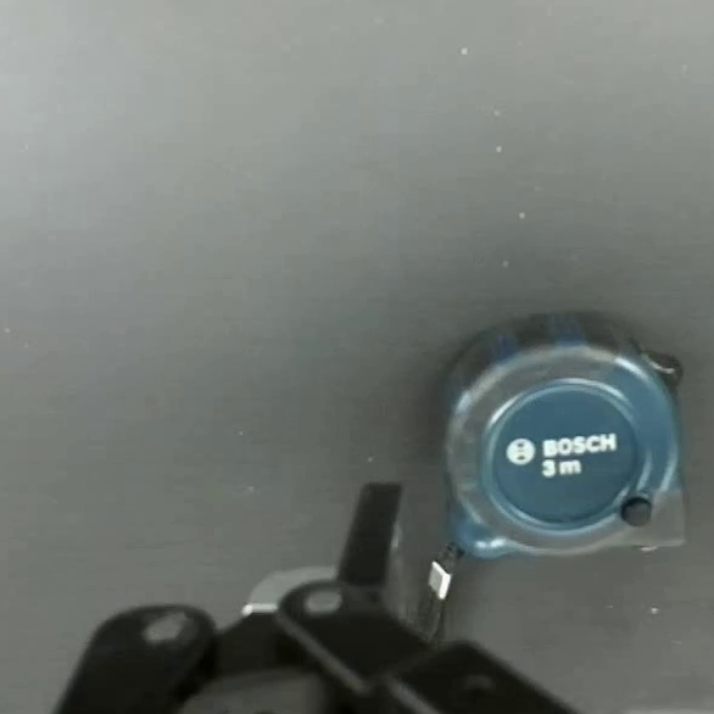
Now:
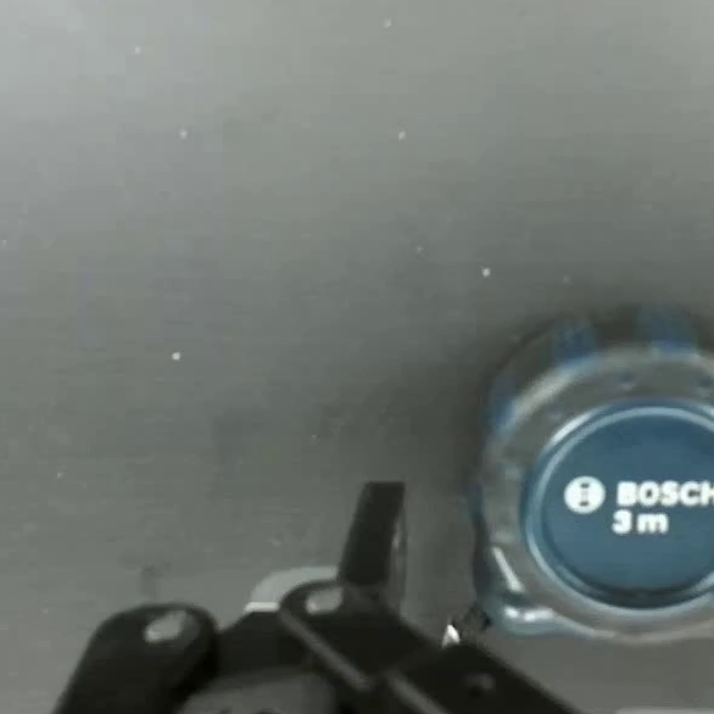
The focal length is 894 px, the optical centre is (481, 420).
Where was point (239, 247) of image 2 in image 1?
[494, 628]
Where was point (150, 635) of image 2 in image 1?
on the gripper
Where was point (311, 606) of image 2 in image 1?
on the gripper
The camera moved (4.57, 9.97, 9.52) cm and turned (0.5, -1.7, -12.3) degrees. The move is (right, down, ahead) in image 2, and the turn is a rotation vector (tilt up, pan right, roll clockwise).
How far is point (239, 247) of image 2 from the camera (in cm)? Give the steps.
Match in image 1: (494, 628)
Lens distortion: small
Corrected for the turn = (494, 628) rotated by (-0.5, 1.7, 12.3) degrees = (475, 637)
Parallax in y = 637 − 247 = 390 px
Pixels from centre = 637 − 420 = 217 px
Depth = (focal length × move down − pixels from centre × move ahead) ÷ parallax = (894 × 9.97 − 217 × 9.52) ÷ 390 = (8913.18 − 2065.84) ÷ 390 = 6847.34 ÷ 390 = 17.6 cm
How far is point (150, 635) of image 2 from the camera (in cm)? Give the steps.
Match in image 1: it moves with the camera, so can't triangulate
Estimated depth ≈ 10.4 cm
